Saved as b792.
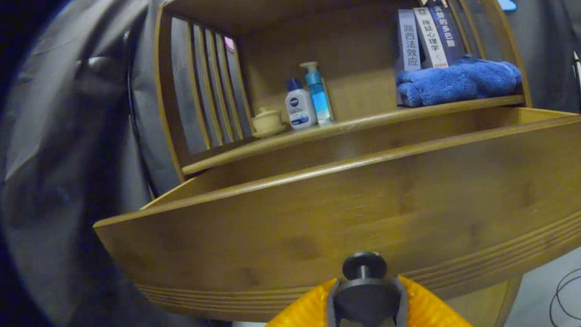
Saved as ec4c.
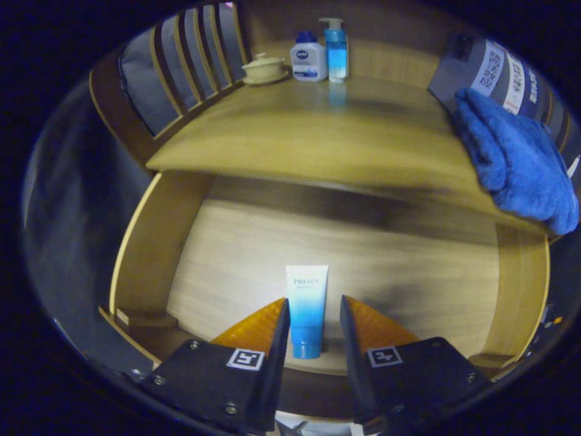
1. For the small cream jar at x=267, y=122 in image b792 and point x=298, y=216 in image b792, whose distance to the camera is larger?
the small cream jar at x=267, y=122 in image b792
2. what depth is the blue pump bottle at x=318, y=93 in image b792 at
59.2 centimetres
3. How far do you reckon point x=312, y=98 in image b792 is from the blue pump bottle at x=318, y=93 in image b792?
2.0 centimetres
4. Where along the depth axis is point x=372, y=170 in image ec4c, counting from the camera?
14.4 centimetres
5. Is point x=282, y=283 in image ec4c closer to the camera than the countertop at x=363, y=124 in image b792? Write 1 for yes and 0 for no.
1
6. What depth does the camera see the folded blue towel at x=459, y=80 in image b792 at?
25.0 centimetres
